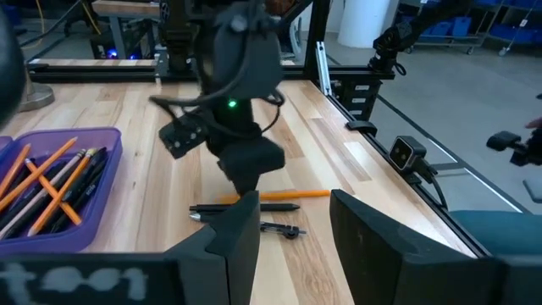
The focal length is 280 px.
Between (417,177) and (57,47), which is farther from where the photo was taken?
(57,47)

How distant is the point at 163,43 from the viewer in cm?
65.5

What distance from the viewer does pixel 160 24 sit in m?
0.62

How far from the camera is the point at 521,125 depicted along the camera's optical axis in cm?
256.6

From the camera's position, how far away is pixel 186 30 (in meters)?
0.62

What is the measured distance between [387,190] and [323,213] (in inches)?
4.85

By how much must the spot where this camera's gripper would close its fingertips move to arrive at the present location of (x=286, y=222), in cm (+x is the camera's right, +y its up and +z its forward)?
(0.8, -6.8, 24.7)

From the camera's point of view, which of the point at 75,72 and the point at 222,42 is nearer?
the point at 222,42

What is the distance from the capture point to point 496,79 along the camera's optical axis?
3.71 m

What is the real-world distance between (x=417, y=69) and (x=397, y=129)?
1959 mm

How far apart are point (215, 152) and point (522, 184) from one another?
2.31m

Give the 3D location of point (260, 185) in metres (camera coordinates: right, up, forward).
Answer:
(-0.019, -0.045, 0.410)

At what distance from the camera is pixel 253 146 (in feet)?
1.02

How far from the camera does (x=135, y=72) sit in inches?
27.41

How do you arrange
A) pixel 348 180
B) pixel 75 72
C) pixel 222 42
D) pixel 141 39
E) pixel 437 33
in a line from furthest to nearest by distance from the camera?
1. pixel 437 33
2. pixel 141 39
3. pixel 75 72
4. pixel 348 180
5. pixel 222 42

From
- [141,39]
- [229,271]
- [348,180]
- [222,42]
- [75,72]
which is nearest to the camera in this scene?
[229,271]

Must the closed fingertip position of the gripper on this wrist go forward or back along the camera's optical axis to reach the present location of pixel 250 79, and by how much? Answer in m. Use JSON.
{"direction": "forward", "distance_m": 0.134}

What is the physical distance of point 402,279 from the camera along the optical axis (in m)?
0.06

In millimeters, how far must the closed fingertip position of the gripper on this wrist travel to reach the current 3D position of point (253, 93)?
158

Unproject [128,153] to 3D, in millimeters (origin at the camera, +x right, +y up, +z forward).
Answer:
(-236, 3, 445)

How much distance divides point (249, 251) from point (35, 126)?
1.936 ft

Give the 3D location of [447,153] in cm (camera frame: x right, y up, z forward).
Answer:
(132.5, 1.3, 206.6)

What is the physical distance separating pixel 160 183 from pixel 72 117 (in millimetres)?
284

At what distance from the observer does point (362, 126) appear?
572mm

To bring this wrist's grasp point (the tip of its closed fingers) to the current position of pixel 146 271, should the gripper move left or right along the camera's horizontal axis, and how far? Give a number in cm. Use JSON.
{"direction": "left", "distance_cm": 2.6}

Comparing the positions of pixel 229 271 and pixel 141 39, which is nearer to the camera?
pixel 229 271

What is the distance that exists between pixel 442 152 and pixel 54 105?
2.31 metres
